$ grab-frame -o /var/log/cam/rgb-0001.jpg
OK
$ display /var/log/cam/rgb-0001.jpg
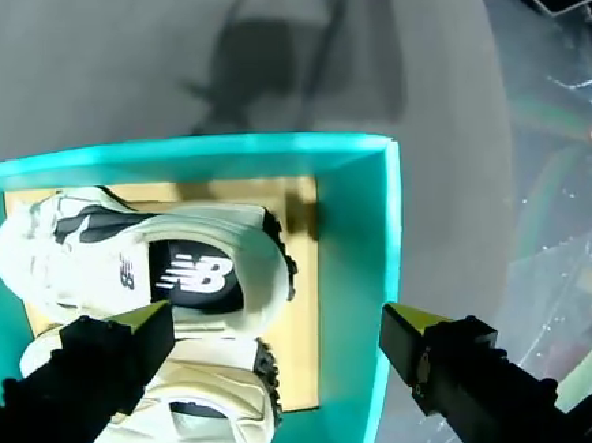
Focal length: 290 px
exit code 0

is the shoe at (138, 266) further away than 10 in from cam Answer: nope
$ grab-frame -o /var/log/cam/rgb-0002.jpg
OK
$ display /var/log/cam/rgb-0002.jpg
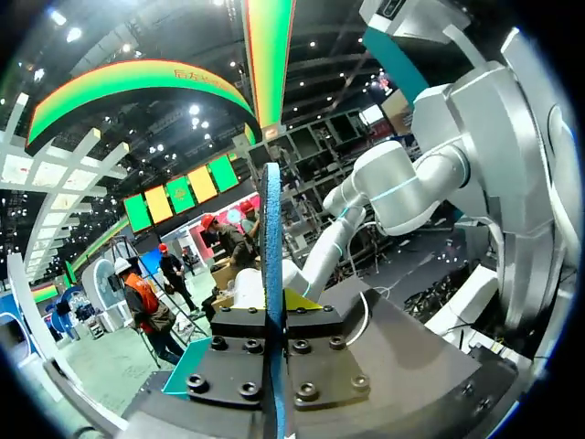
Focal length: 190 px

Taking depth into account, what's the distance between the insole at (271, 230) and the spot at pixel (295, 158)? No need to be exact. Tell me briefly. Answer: Around 94 in.
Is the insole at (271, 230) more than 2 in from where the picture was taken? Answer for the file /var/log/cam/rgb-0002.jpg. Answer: yep
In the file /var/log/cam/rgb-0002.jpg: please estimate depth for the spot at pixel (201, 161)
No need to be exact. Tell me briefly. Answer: Roughly 278 in.
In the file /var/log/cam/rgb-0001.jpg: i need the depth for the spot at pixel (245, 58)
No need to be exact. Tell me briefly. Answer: That's 9 in.
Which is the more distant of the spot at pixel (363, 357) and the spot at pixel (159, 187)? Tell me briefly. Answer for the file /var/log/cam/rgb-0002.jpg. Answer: the spot at pixel (159, 187)
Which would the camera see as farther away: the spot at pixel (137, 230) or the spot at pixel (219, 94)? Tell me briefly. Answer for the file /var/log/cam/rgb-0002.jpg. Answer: Probably the spot at pixel (137, 230).
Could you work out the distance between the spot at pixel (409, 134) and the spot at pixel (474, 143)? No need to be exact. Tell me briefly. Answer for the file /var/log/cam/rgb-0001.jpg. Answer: I get 4 in.
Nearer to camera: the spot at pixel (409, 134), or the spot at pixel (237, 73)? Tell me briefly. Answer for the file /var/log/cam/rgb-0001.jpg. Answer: The spot at pixel (237, 73), by the look of it.
